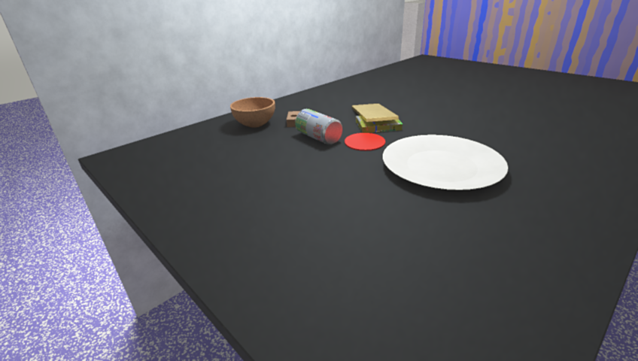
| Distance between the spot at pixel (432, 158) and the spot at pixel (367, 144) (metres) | 0.165 |
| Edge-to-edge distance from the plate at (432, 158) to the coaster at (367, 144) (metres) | 0.034 |
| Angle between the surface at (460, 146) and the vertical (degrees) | 72 |
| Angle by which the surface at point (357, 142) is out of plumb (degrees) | 90 |
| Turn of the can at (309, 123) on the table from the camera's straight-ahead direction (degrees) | 38 |
